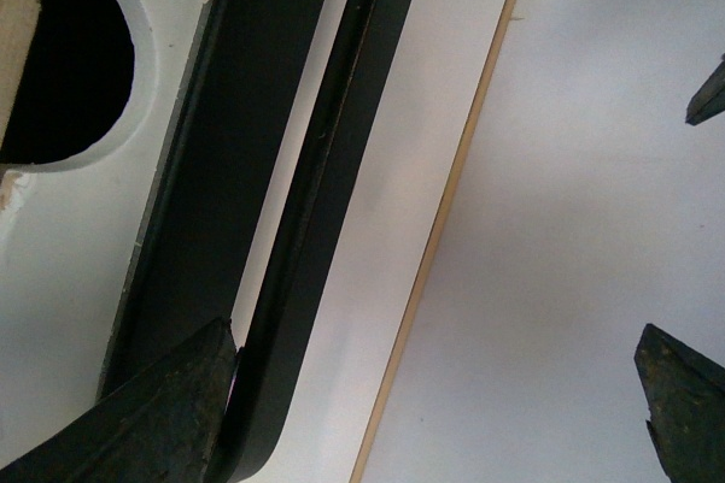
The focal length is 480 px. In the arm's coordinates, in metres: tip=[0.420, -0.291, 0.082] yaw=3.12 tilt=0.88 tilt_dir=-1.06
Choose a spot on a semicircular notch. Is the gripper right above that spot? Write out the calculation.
Semicircular notch: pixel (66, 68)
Spot straight below the gripper: (565, 351)
Gap right in the image ≈ -0.039 m
Gap up in the image ≈ 0.045 m
Image right, in the arm's axes = (cos(yaw), sin(yaw)) = (cos(3.12), sin(3.12)) = (-1.000, 0.022)
Image up, in the arm's axes = (-sin(yaw), cos(yaw)) = (-0.022, -1.000)
Move = gap right · image right + gap up · image up = -0.039 · (-1.000, 0.022) + 0.045 · (-0.022, -1.000) = (0.038, -0.046) m
Target = tip + move = (0.420, -0.291) + (0.038, -0.046) = (0.458, -0.337) m
Length of the move = √(0.038² + (-0.046)²) = 0.060 m
Lined up (within 0.02 m)? 0.060 ≥ 0.02, so no
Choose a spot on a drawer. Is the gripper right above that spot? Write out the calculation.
Drawer: pixel (66, 280)
Spot straight below the gripper: (565, 351)
Gap right in the image ≈ -0.047 m
Gap up in the image ≈ 0.011 m
Image right, in the arm's axes = (cos(yaw), sin(yaw)) = (cos(3.12), sin(3.12)) = (-1.000, 0.022)
Image up, in the arm's axes = (-sin(yaw), cos(yaw)) = (-0.022, -1.000)
Move = gap right · image right + gap up · image up = -0.047 · (-1.000, 0.022) + 0.011 · (-0.022, -1.000) = (0.047, -0.012) m
Target = tip + move = (0.420, -0.291) + (0.047, -0.012) = (0.467, -0.303) m
Length of the move = √(0.047² + (-0.012)²) = 0.049 m
Lined up (within 0.02 m)? 0.049 ≥ 0.02, so no
